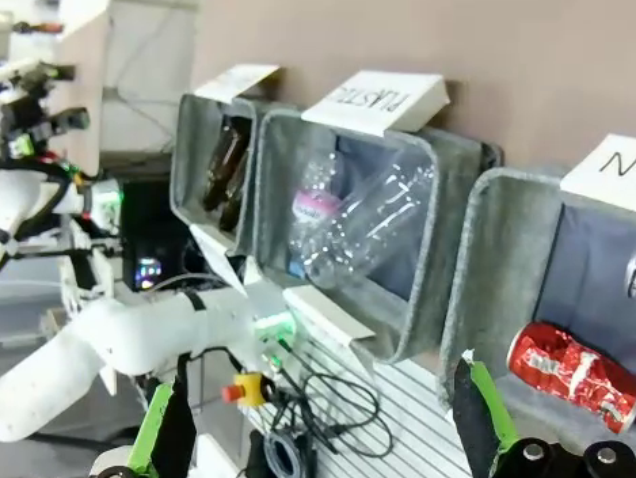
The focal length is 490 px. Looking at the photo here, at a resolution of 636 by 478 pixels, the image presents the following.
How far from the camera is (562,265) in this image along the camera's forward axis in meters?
0.401

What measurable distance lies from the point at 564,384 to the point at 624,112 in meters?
0.237

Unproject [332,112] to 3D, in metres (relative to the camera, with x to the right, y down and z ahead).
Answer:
(0.016, -0.131, 0.499)

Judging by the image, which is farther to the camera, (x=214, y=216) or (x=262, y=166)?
(x=214, y=216)

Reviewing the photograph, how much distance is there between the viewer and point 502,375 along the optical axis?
44.0 cm

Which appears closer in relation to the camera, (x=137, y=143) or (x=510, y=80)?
(x=510, y=80)

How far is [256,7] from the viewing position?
2.478ft

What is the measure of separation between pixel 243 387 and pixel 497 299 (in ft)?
1.949

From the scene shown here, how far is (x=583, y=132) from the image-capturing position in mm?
382

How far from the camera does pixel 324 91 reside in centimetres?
63.8

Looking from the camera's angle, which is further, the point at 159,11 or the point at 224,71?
the point at 159,11

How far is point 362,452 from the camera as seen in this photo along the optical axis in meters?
0.657

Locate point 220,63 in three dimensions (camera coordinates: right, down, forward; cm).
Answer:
(-17.7, -32.3, 85.3)

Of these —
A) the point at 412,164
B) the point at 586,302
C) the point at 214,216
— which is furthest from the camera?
the point at 214,216

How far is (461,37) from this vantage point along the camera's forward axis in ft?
1.551

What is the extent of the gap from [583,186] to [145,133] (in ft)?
6.741

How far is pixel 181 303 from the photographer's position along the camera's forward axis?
0.844 metres

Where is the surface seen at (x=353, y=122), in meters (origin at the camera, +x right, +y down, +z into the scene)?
(0.034, -0.112, 0.468)

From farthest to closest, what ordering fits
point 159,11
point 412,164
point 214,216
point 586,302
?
point 159,11, point 214,216, point 412,164, point 586,302

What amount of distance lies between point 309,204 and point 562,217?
1.087 ft

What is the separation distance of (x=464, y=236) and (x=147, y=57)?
77.31 inches

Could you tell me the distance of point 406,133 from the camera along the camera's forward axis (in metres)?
0.429

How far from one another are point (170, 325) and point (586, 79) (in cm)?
71.2
